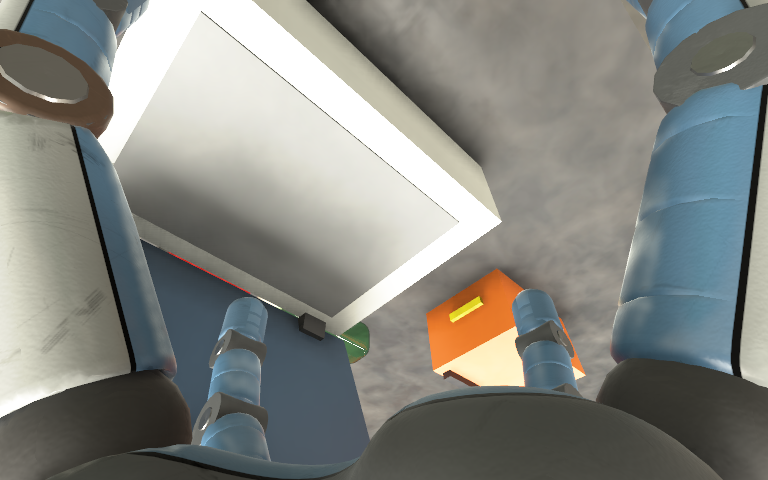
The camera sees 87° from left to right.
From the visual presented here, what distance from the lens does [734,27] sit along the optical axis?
0.070 m

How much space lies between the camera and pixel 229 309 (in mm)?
213

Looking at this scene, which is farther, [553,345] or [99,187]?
[553,345]

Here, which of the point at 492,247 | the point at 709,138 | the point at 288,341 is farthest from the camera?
the point at 492,247

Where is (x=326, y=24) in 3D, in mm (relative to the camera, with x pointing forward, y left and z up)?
(280, 40, 150)

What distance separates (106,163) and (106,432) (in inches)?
1.76

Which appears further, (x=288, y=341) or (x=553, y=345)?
(x=288, y=341)

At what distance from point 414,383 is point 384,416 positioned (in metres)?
0.119

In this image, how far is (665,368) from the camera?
0.051 metres

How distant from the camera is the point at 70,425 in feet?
0.152

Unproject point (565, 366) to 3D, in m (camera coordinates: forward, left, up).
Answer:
(0.174, -0.079, -0.055)

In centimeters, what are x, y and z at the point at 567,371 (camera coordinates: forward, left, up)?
(17.1, -7.8, -5.6)

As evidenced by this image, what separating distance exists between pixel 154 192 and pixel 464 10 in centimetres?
25.4

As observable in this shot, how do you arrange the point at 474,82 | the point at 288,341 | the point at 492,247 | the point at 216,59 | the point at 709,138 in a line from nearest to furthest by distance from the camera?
the point at 709,138 < the point at 216,59 < the point at 474,82 < the point at 288,341 < the point at 492,247

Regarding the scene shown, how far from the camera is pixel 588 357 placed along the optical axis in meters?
0.585

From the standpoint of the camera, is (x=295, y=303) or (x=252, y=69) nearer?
(x=252, y=69)

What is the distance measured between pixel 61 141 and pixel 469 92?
0.998 ft

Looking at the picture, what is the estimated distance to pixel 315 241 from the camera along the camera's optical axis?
1.039ft

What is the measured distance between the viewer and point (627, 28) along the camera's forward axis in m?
0.295

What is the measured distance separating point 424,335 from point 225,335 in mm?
377

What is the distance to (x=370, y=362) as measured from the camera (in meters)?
0.582

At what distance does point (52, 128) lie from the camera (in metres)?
0.064

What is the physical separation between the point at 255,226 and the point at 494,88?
0.217m
